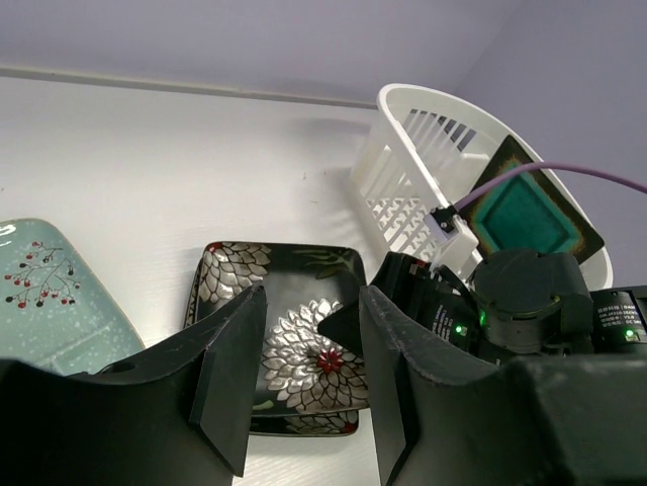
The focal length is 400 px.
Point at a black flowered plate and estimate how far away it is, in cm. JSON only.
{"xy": [310, 384], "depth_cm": 40.7}
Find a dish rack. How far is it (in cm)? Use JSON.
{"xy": [432, 142], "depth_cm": 70.4}
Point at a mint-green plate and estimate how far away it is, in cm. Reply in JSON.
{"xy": [64, 326], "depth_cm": 36.2}
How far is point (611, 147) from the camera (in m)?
0.713
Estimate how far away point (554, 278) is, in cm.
24.9
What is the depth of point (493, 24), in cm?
83.5
